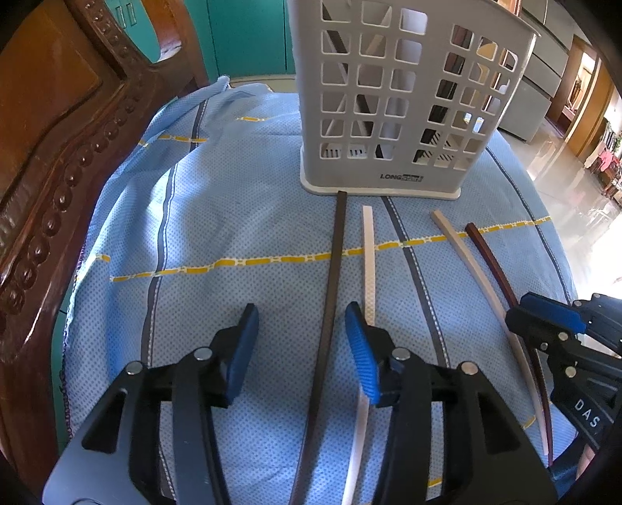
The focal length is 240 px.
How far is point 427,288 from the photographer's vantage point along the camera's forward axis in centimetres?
13.1

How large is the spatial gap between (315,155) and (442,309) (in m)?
0.124

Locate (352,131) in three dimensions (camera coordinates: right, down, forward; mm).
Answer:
(31, -70, 127)

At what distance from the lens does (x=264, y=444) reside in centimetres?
9.0

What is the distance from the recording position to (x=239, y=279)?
133 mm

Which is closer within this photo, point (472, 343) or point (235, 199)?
point (472, 343)

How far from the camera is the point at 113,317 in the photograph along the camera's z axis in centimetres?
11.1

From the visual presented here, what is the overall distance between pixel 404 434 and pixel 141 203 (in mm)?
219

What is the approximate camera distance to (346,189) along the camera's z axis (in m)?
0.166

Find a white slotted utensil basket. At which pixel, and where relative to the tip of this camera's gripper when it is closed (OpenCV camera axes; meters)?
[389, 101], offset (0.048, -0.115, -0.027)

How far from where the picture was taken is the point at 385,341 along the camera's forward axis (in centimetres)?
8.7

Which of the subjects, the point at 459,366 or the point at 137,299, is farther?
the point at 137,299

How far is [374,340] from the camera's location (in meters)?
0.088

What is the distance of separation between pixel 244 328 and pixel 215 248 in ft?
0.207

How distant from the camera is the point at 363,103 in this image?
0.360 ft

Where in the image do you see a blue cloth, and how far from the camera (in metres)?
[233,218], 0.154 metres

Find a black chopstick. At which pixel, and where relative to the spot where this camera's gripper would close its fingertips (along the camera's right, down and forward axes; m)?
(334,264), offset (0.020, -0.026, 0.008)

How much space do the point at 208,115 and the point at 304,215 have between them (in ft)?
0.527

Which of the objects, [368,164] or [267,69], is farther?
[267,69]

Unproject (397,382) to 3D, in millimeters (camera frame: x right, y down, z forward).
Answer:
(33, 45, 67)

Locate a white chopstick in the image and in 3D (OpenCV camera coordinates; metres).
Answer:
(367, 256), at (0.041, 0.004, 0.140)
